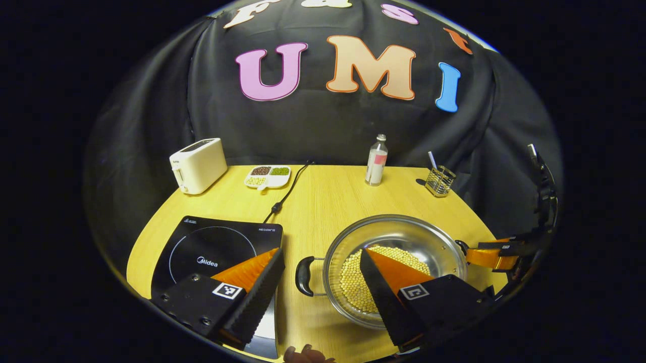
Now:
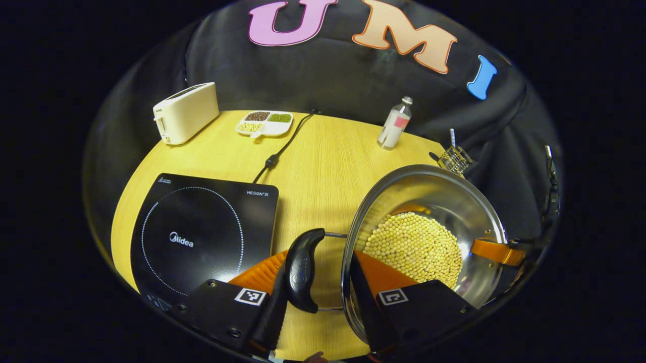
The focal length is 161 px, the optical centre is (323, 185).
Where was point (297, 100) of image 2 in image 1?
[293, 152]
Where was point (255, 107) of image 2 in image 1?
[258, 161]
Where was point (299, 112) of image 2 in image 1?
[296, 164]
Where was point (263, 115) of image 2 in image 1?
[265, 169]
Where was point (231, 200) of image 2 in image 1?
[247, 235]
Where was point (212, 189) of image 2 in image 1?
[230, 228]
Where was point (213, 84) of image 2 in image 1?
[219, 140]
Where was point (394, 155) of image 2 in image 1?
[382, 190]
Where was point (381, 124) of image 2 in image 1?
[366, 164]
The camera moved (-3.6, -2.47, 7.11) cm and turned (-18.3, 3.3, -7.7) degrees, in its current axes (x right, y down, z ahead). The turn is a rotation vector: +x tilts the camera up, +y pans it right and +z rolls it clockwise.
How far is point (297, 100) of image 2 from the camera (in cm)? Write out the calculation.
In image 1: (293, 152)
Lens distortion: too large to triangulate
Depth by eye ≈ 49.0 cm
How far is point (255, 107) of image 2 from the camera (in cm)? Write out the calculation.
In image 1: (258, 161)
Lens distortion: too large to triangulate
Depth by eye ≈ 51.5 cm
